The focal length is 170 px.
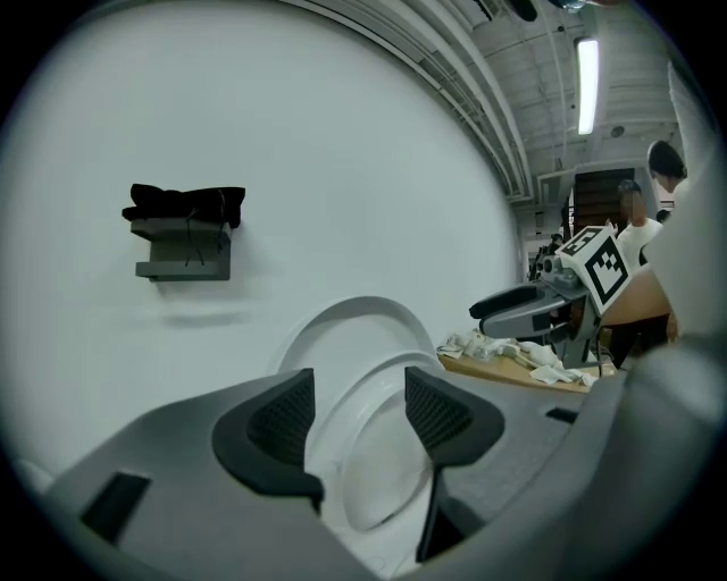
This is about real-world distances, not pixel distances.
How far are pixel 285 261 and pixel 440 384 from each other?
0.380 m

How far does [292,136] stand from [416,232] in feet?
1.767

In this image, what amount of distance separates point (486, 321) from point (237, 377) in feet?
1.480

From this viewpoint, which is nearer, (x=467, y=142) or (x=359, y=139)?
(x=359, y=139)

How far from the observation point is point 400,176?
61.4cm

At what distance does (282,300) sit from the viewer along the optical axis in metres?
0.361

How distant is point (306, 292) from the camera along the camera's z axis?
395 mm

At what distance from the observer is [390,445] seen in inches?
10.76

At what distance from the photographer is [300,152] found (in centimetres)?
38.0

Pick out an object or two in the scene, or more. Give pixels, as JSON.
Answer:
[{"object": "long ceiling lamp", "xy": [586, 70]}, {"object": "seat", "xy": [335, 448]}]

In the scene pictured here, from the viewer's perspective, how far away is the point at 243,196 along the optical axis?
0.787ft

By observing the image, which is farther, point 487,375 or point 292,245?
point 487,375

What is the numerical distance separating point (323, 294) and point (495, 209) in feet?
7.647

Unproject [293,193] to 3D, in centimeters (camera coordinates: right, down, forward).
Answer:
(-16.8, -23.0, 37.6)

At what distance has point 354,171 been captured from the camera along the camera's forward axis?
48.4cm

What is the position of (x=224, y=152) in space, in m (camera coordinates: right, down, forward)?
(-0.317, -0.311, 0.269)

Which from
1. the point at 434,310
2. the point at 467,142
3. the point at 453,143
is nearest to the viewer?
the point at 434,310

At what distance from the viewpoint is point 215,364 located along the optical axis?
0.270m
